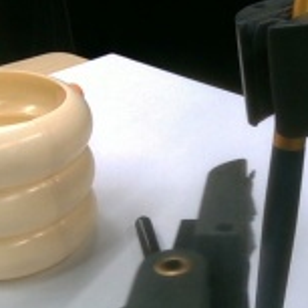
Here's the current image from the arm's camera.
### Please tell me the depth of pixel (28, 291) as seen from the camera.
266 mm.

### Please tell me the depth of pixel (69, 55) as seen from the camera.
677 mm.

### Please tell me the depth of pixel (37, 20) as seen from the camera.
1369 mm.

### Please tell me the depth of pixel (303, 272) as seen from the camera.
277 mm.

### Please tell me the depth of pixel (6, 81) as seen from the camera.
294 mm.

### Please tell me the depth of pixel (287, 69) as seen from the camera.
76 mm.

